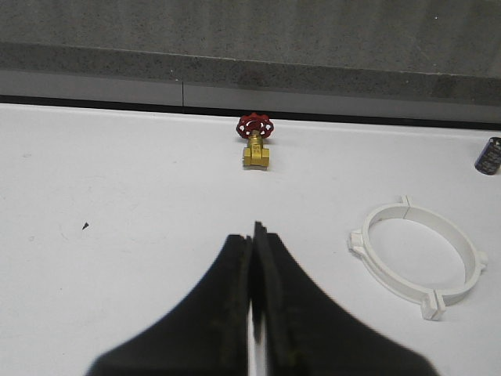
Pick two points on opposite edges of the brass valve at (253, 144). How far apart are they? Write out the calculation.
Actual size ≈ 7.3 cm
Edge pixels: (252, 165), (256, 113)
Size in pixels = sqrt((256 - 252)^2 + (165 - 113)^2) = 52 px
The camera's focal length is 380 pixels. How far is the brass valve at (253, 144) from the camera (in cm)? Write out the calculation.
Depth = focal length * actual size / size in pixels = 380 * 7.3 / 52 = 53.3 cm
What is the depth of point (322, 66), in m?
0.541
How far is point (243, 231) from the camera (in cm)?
42.9
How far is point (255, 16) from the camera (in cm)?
61.2
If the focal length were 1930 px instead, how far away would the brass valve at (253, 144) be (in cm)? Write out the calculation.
Depth = focal length * actual size / size in pixels = 1930 * 7.3 / 52 = 270.9 cm
